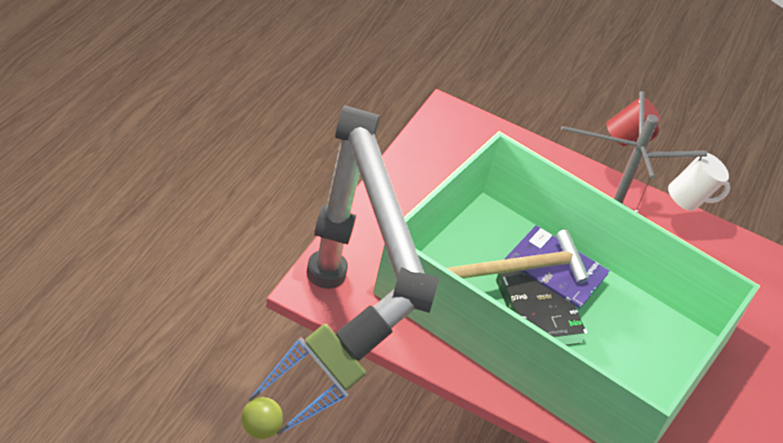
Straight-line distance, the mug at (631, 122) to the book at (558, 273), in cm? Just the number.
36
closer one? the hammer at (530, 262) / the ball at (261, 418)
ball
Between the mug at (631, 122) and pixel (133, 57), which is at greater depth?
pixel (133, 57)
